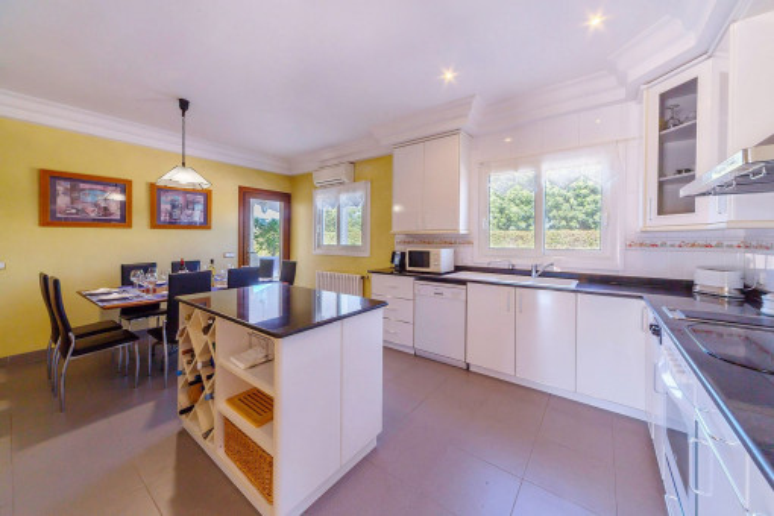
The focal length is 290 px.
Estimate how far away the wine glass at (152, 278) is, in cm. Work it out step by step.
Edges: (151, 267), (151, 293)
True size ≈ 26.7 cm
Apparent size = 293 − 267 = 26 px
Distance from the camera = focal length × true size ÷ apparent size = 290 × 26.7 ÷ 26 = 297.8 cm
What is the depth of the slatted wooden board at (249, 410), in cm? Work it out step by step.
Edges: (236, 393), (271, 421)
True size ≈ 23.5 cm
Apparent size = √((271 − 236)² + (421 − 393)²) = 45 px
Distance from the camera = focal length × true size ÷ apparent size = 290 × 23.5 ÷ 45 = 151.4 cm
